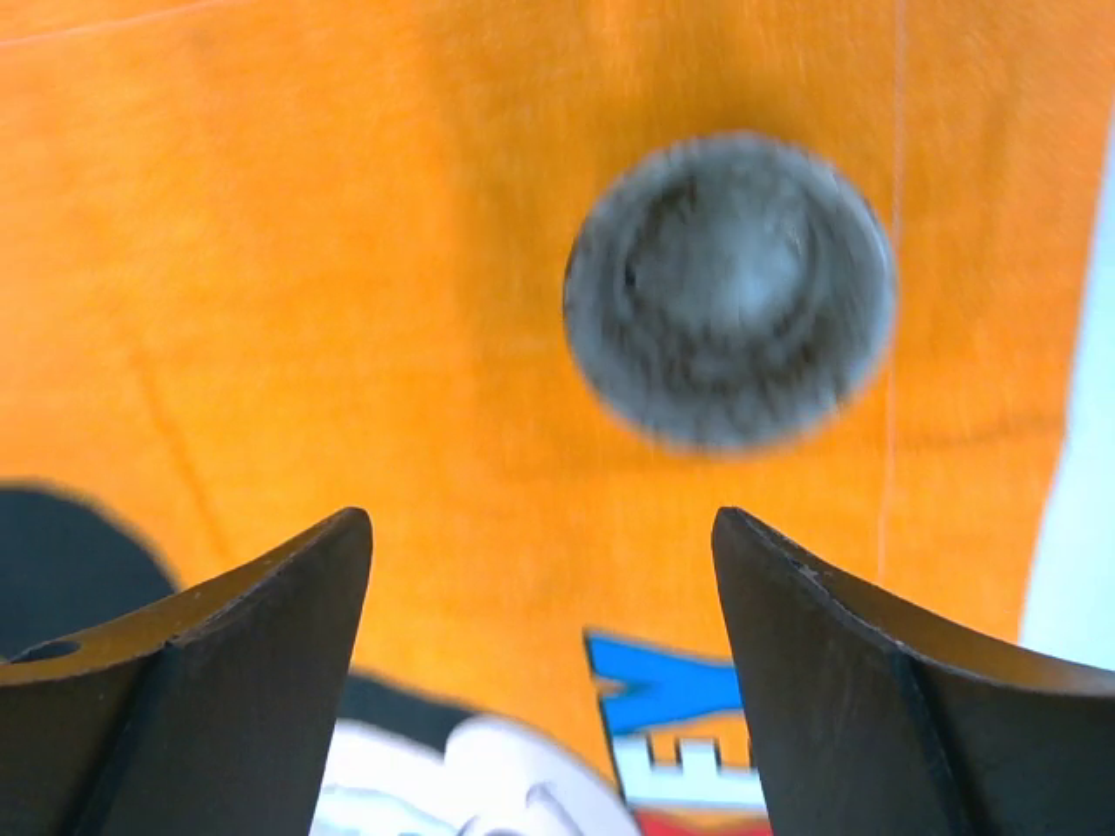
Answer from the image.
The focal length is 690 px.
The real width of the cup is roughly 85mm.
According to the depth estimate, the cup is 188mm from the camera.
